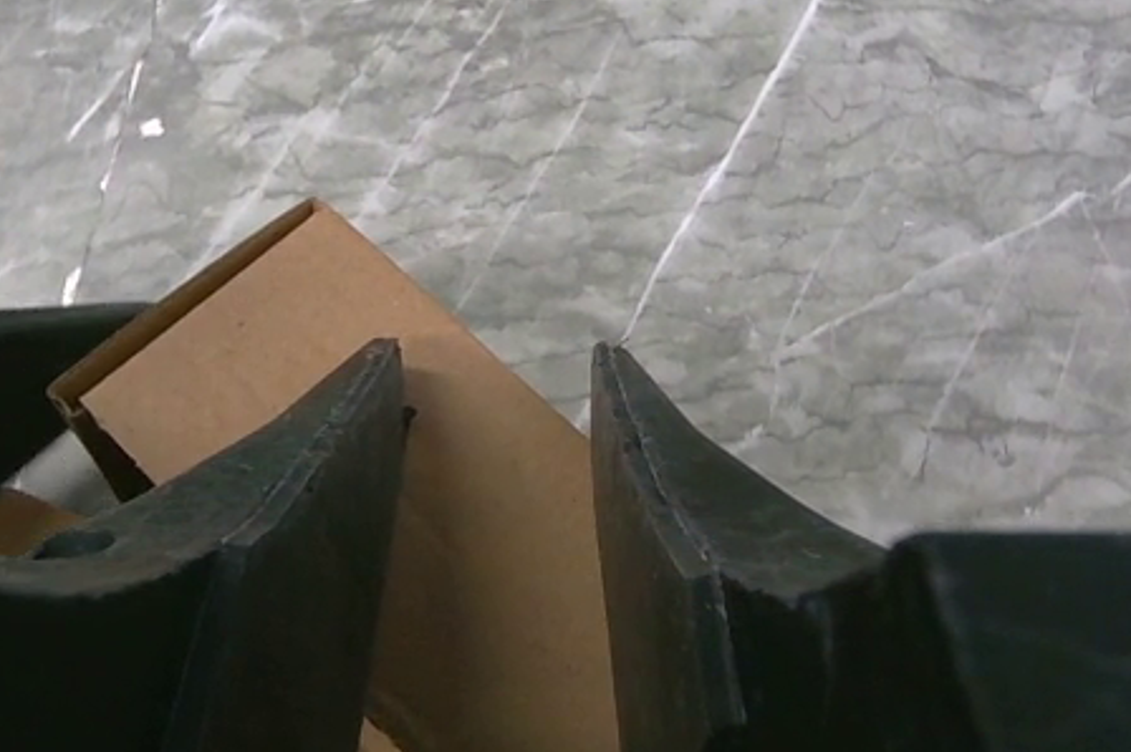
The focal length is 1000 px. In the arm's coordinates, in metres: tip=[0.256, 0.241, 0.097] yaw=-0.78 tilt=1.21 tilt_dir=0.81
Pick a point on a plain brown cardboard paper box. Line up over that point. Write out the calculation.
Plain brown cardboard paper box: pixel (491, 682)
Going straight down, the gripper lands at: (496, 376)
Offset right in the image ≈ 0.000 m
Offset up in the image ≈ -0.043 m
Image right, in the arm's axes = (cos(yaw), sin(yaw)) = (cos(-0.78), sin(-0.78)) = (0.711, -0.703)
Image up, in the arm's axes = (-sin(yaw), cos(yaw)) = (0.703, 0.711)
Move = offset right × image right + offset up × image up = 0.000 × (0.711, -0.703) + (-0.043) × (0.703, 0.711) = (-0.030, -0.031) m
Goal = tip + move = (0.256, 0.241) + (-0.030, -0.031) = (0.226, 0.210) m
Distance to move = √((-0.030)² + (-0.031)²) = 0.043 m
Already lined up (within 0.02 m)? 0.043 ≥ 0.02, so no
